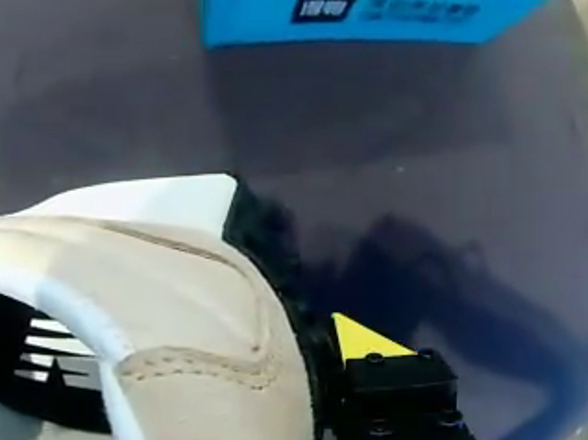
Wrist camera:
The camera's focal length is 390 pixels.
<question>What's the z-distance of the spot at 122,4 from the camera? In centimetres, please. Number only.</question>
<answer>34.8</answer>
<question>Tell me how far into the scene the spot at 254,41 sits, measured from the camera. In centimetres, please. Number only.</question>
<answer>37.0</answer>
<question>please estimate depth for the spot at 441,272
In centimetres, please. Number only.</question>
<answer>40.9</answer>
